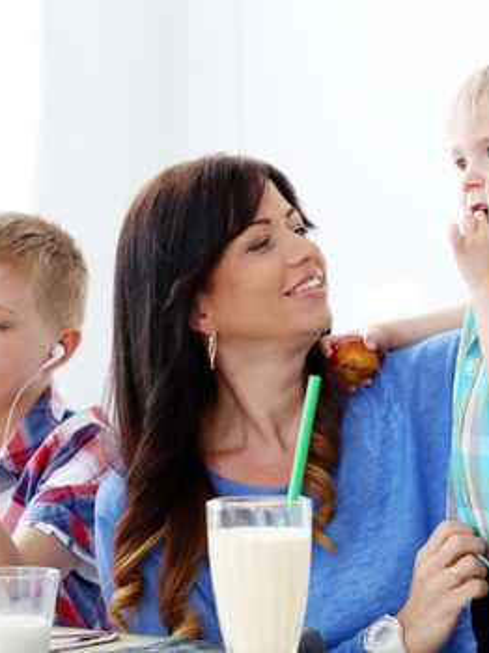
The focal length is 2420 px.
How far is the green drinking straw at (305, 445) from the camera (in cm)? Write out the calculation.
Edge pixels: (315, 374), (293, 500)
True span: about 9.9 cm
Span in the image = sqrt((315 - 293)^2 + (500 - 374)^2) = 128 px
Distance from the camera = focal length * true span / span in the image = 2420 * 9.9 / 128 = 187.2 cm
